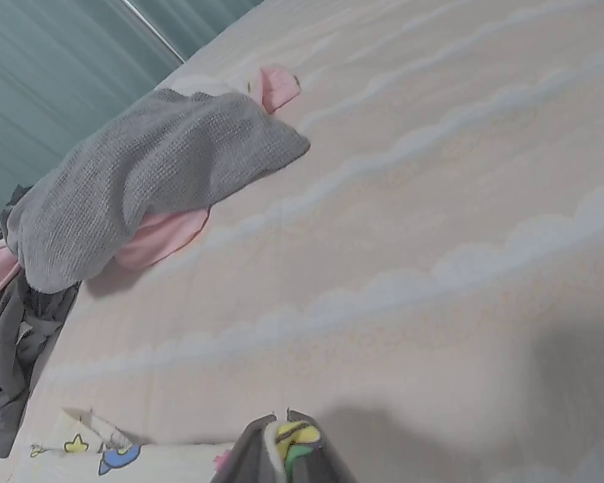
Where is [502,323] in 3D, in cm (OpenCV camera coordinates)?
(6.6, 2.6, 9.2)

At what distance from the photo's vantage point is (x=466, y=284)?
0.11m

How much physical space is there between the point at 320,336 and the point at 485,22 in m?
0.24

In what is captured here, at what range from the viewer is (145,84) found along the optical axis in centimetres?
125.6

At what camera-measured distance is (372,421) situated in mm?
97

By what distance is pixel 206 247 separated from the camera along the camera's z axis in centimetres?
21.5

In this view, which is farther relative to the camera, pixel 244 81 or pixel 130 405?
pixel 244 81

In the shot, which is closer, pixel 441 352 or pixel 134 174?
pixel 441 352

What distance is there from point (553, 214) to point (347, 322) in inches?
3.55

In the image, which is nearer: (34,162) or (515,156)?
(515,156)

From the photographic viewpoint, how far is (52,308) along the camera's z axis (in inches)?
12.48

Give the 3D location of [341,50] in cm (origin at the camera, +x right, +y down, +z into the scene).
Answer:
(4.1, -18.5, 27.9)

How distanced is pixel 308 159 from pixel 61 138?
176.7 cm

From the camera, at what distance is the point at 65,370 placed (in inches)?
9.63

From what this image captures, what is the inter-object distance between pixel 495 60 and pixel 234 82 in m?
0.34

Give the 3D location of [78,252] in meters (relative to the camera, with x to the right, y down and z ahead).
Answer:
(-0.169, 0.007, 0.204)

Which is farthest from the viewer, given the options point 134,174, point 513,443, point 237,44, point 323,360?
point 237,44

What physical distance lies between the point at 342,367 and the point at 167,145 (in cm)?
19.3

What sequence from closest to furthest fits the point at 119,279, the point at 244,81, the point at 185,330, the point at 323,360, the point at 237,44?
the point at 323,360, the point at 185,330, the point at 119,279, the point at 244,81, the point at 237,44

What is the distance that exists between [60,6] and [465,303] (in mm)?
1668

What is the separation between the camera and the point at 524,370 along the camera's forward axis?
0.08m

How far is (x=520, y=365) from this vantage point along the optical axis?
0.08 meters

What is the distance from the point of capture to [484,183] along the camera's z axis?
123 millimetres
